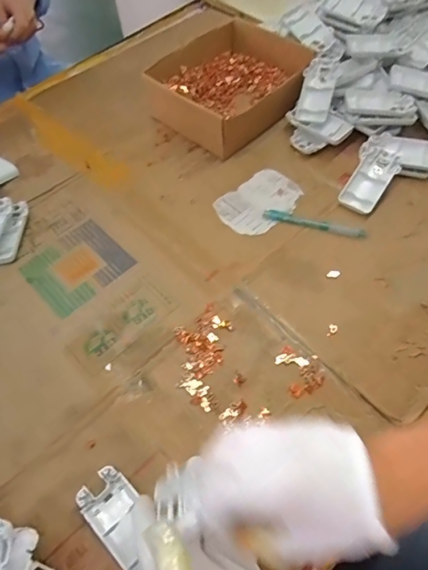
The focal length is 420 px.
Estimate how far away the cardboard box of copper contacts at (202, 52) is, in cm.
66.0
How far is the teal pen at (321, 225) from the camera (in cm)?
54.9
